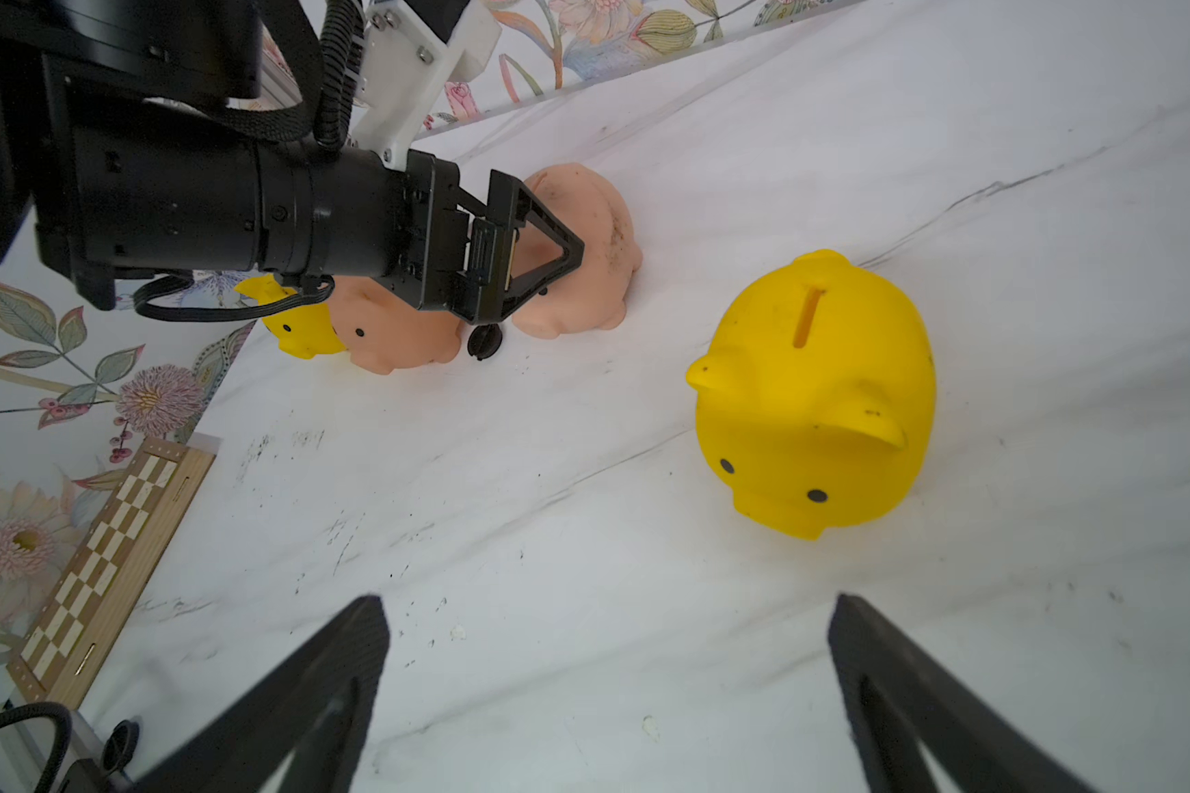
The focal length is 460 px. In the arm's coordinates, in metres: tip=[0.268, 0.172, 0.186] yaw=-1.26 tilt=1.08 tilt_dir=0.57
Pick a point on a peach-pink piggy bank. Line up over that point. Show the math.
Peach-pink piggy bank: pixel (393, 335)
Spot straight below the gripper: (756, 656)
Gap right in the image ≈ -0.229 m
Gap up in the image ≈ 0.200 m
Image right, in the arm's axes = (cos(yaw), sin(yaw)) = (cos(-1.26), sin(-1.26)) = (0.306, -0.952)
Image up, in the arm's axes = (-sin(yaw), cos(yaw)) = (0.952, 0.306)
Move = gap right · image right + gap up · image up = -0.229 · (0.306, -0.952) + 0.200 · (0.952, 0.306) = (0.120, 0.279) m
Target = tip + move = (0.268, 0.172) + (0.120, 0.279) = (0.388, 0.451) m
Length of the move = √(0.120² + 0.279²) = 0.304 m
Already lined up (within 0.02 m)? 0.304 ≥ 0.02, so no
